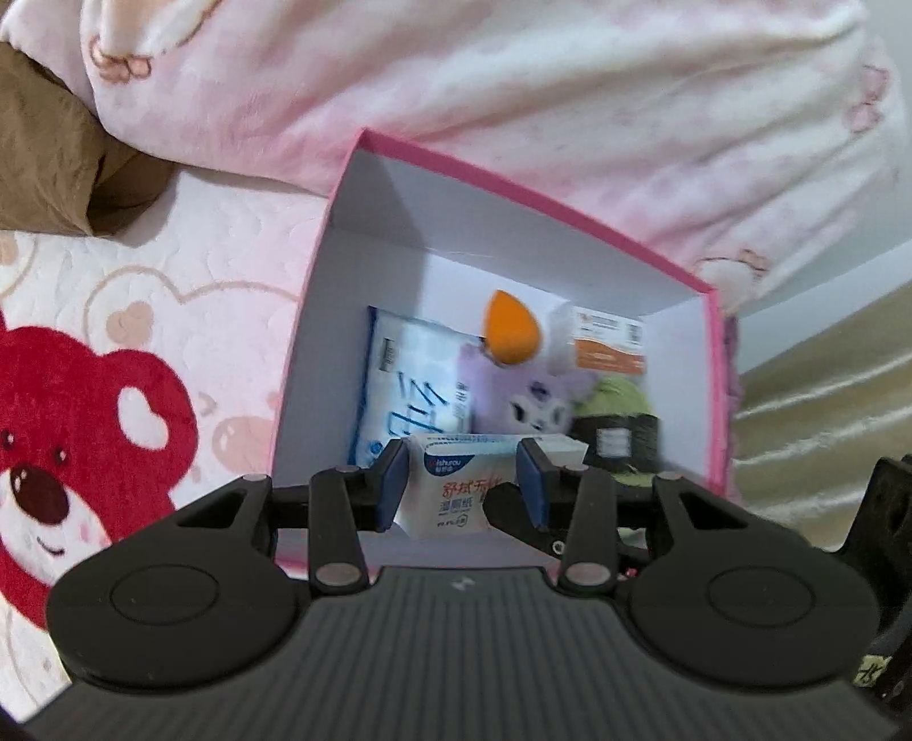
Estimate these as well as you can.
Q: If the blue-white wipes pack at [398, 375] and the green yarn ball traded places, would the blue-white wipes pack at [398, 375] then be on the right or left of the green yarn ball in the photo?
A: Right
Q: Ignoring the half of the frame that the green yarn ball is missing from, which half remains to look at, left or right?
A: Right
Q: For someone behind the camera facing the same way, is the white-orange carton at [607, 341] on their left-hand side?
A: No
Q: Assuming identical actual sizes, which would cover more pixels: the small tissue pack at [450, 489] or the blue-white wipes pack at [398, 375]?
A: The small tissue pack
